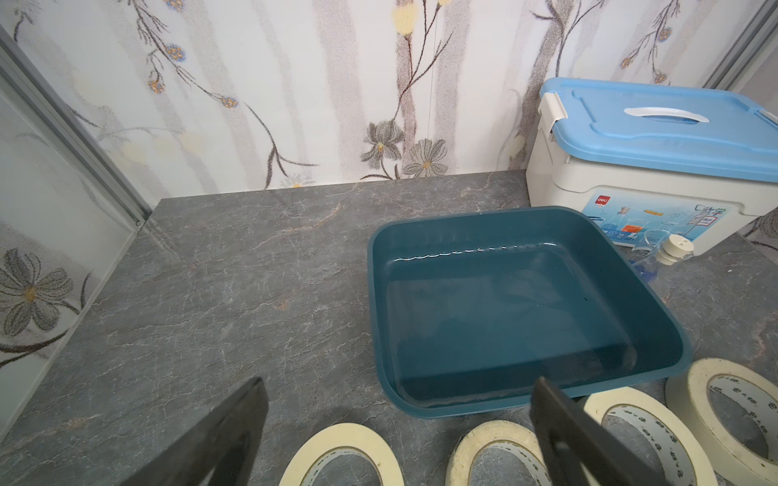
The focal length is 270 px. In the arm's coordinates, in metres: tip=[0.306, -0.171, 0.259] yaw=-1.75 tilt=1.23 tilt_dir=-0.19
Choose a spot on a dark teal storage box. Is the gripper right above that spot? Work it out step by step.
Dark teal storage box: pixel (509, 297)
Where the gripper would land: (388, 469)
Error right in the image: about 0.175 m
Error up in the image: about 0.189 m
Image right, in the arm's axes = (cos(yaw), sin(yaw)) = (cos(-1.75), sin(-1.75)) = (-0.178, -0.984)
Image up, in the arm's axes = (-sin(yaw), cos(yaw)) = (0.984, -0.178)
Move = error right * image right + error up * image up = 0.175 * (-0.178, -0.984) + 0.189 * (0.984, -0.178) = (0.155, -0.206) m
Target = tip + move = (0.306, -0.171) + (0.155, -0.206) = (0.461, -0.377) m
Distance to move = sqrt(0.155^2 + (-0.206)^2) = 0.258 m
Lined up (within 0.02 m)? 0.258 >= 0.02, so no
